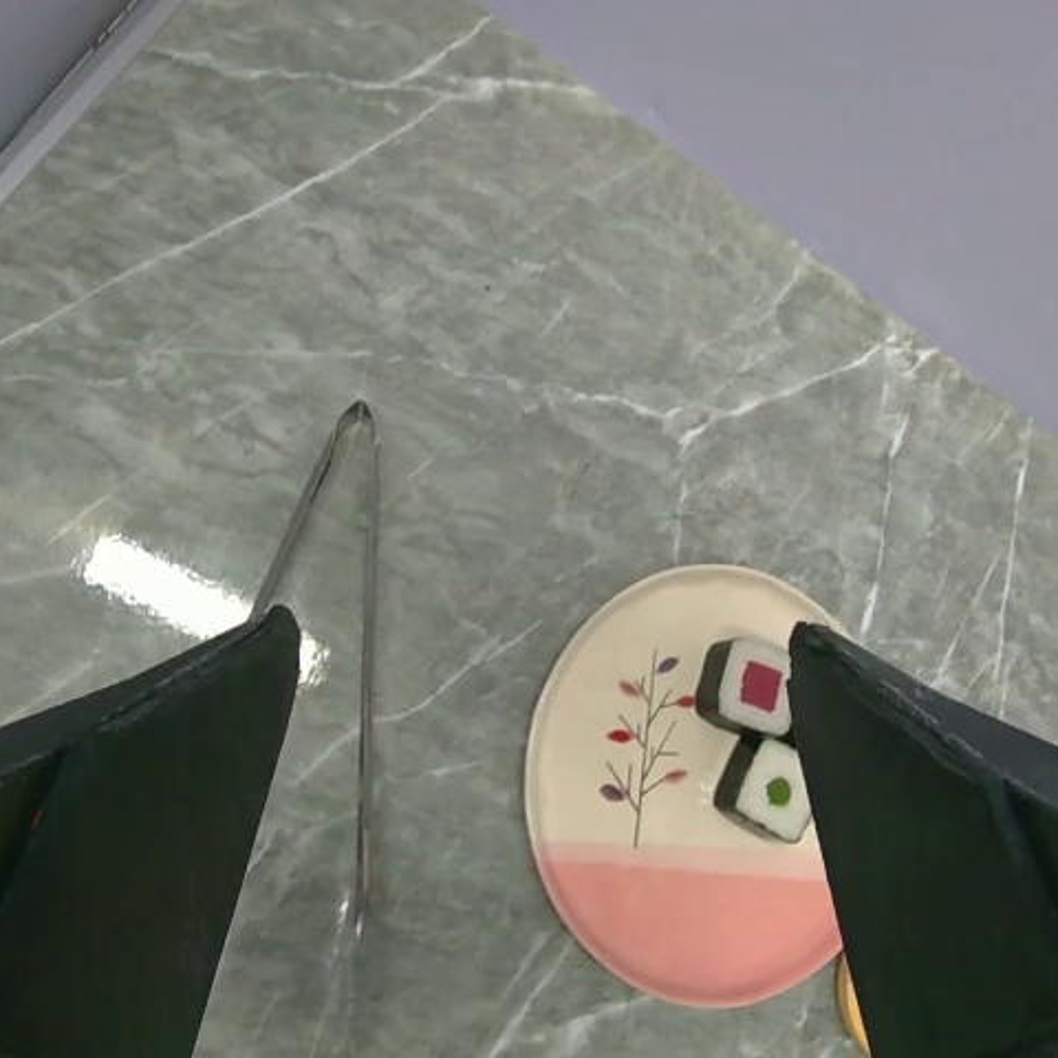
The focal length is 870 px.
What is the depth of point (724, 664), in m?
0.415
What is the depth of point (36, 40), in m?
0.365
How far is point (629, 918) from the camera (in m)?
0.397
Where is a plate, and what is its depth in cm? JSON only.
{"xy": [702, 913], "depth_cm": 41.0}
